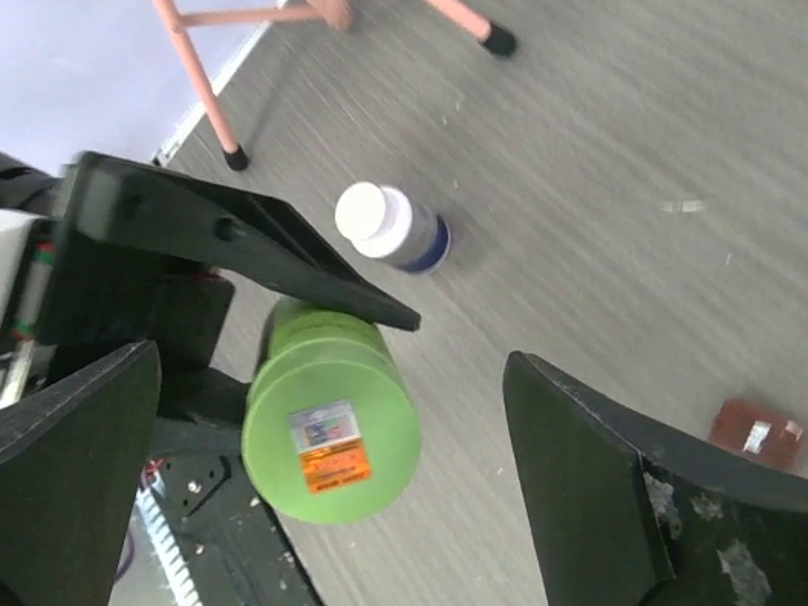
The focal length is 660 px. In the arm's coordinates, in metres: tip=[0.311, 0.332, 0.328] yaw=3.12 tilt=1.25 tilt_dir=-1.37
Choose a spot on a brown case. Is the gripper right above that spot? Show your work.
Brown case: at (762, 433)
Going straight down, the gripper lands at: (409, 385)
Error right in the picture: about 0.070 m
Error up in the picture: about 0.001 m
Picture right, in the arm's axes = (cos(yaw), sin(yaw)) = (cos(3.12), sin(3.12)) = (-1.000, 0.022)
Picture up, in the arm's axes = (-sin(yaw), cos(yaw)) = (-0.022, -1.000)
Move = error right * picture right + error up * picture up = 0.070 * (-1.000, 0.022) + 0.001 * (-0.022, -1.000) = (-0.070, 0.001) m
Goal = tip + move = (0.311, 0.332) + (-0.070, 0.001) = (0.241, 0.333) m
Distance to move = sqrt((-0.070)^2 + 0.001^2) = 0.070 m
Lined up (within 0.02 m)? 0.070 >= 0.02, so no
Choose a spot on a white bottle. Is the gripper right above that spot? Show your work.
White bottle: at (389, 224)
Going straight down, the gripper lands at: (409, 385)
Error right in the picture: about -0.117 m
Error up in the picture: about 0.143 m
Picture right, in the arm's axes = (cos(yaw), sin(yaw)) = (cos(3.12), sin(3.12)) = (-1.000, 0.022)
Picture up, in the arm's axes = (-sin(yaw), cos(yaw)) = (-0.022, -1.000)
Move = error right * picture right + error up * picture up = -0.117 * (-1.000, 0.022) + 0.143 * (-0.022, -1.000) = (0.114, -0.146) m
Goal = tip + move = (0.311, 0.332) + (0.114, -0.146) = (0.425, 0.186) m
Distance to move = sqrt(0.114^2 + (-0.146)^2) = 0.185 m
Lined up (within 0.02 m)? 0.185 >= 0.02, so no
